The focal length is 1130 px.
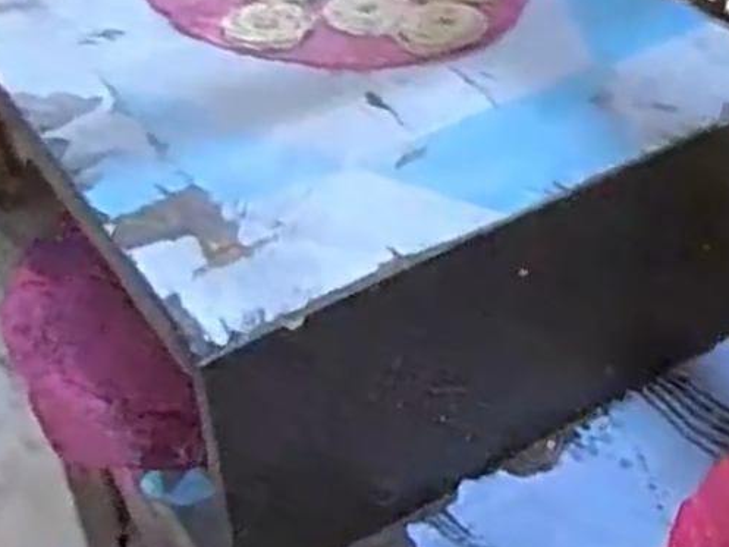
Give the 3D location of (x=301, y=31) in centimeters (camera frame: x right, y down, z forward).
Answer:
(-5.3, -20.5, 93.6)

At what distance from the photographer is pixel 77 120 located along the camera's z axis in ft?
2.770

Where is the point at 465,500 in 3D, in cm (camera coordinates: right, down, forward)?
(7.5, 16.6, 85.1)

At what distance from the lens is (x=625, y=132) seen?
0.797 m

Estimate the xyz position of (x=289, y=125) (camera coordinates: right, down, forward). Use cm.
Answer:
(-5.5, -11.0, 82.5)

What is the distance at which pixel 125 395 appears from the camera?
0.990 m

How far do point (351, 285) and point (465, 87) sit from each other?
24.4 centimetres

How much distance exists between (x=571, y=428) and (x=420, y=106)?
280 millimetres

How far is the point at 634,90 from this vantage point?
32.96 inches

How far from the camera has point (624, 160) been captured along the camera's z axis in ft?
2.518

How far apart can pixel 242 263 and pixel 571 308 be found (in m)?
0.289

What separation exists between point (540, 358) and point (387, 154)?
20.7 cm

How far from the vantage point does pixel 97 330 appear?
0.987 meters

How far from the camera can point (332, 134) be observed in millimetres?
810

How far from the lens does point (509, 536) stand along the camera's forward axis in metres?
0.834

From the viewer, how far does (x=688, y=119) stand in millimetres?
799
